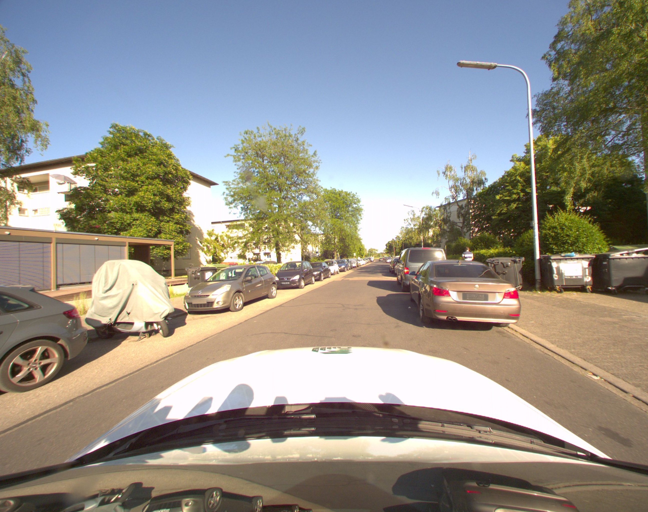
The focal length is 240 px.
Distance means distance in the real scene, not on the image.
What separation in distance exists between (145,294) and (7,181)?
60.6 ft

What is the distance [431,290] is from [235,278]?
629 cm

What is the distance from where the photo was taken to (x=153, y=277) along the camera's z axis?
5402 millimetres

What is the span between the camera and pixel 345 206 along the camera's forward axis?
6653cm

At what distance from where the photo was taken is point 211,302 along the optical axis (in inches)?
294

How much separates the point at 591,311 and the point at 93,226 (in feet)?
91.2

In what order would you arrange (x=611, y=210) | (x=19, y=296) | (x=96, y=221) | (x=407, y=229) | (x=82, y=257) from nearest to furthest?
(x=19, y=296) → (x=82, y=257) → (x=96, y=221) → (x=611, y=210) → (x=407, y=229)

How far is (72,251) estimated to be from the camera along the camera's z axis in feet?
38.2

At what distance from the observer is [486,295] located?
4.71 m

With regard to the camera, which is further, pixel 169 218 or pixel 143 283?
pixel 169 218

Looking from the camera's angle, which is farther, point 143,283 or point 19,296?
point 143,283

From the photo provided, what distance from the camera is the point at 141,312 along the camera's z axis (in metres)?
5.08

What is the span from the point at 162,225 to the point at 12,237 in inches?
469

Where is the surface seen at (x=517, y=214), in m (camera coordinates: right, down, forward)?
(27.97, -5.92, 35.95)

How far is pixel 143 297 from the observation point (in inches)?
198

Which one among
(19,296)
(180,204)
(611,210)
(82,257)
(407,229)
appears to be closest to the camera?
(19,296)

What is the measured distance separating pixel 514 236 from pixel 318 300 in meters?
43.4

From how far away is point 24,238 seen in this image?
1003cm

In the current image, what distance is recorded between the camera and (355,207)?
6908cm

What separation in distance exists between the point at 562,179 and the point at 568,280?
21.9 feet

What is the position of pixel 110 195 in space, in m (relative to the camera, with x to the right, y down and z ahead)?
(-17.63, -4.68, 19.61)

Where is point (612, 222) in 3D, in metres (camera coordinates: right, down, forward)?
(38.22, -4.30, 32.62)

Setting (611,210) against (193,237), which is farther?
(611,210)
